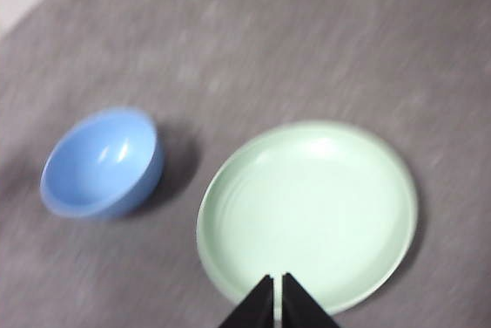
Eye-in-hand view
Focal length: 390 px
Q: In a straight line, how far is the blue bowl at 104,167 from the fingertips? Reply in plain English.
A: About 40.4 centimetres.
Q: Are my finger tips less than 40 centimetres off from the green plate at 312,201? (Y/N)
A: Y
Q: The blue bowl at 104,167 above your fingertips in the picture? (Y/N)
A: Y.
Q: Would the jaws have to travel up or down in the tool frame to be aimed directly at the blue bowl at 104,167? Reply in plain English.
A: It's down.
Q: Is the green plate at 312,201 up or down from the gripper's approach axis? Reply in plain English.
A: Move down.
